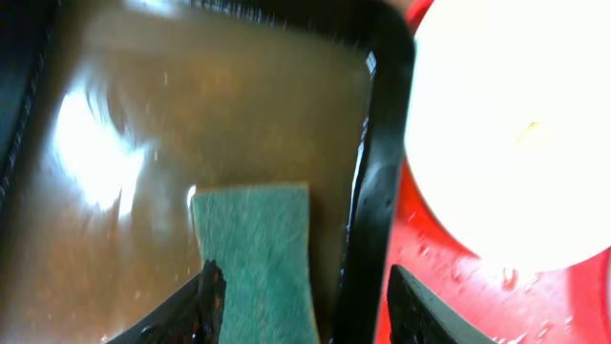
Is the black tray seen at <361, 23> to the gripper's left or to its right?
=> right
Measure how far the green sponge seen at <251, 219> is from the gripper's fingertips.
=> 6.5 cm
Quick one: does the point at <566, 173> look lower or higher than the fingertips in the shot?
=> higher
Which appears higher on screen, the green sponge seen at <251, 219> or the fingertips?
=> the green sponge seen at <251, 219>
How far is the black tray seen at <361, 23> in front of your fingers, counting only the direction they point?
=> 11.1 cm
